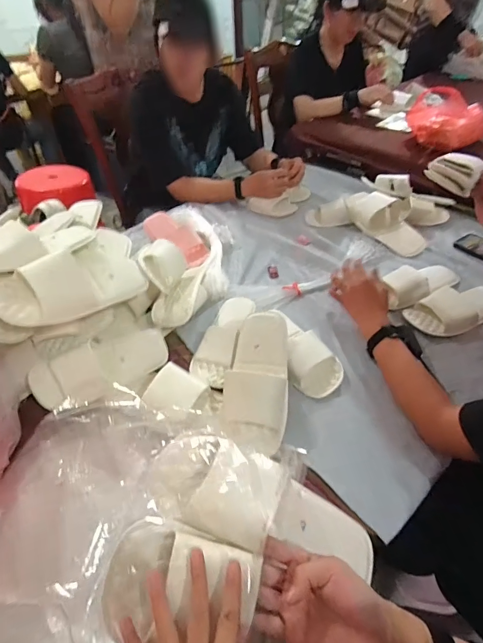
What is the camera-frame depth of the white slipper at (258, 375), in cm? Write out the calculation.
Edge pixels: (267, 311), (267, 456)
Real span across the view ≈ 25.1 cm
Apparent span = 456 − 311 = 145 px
Focal length ≈ 380 px
Depth = focal length × real span ÷ apparent span = 380 × 25.1 ÷ 145 = 65.8 cm
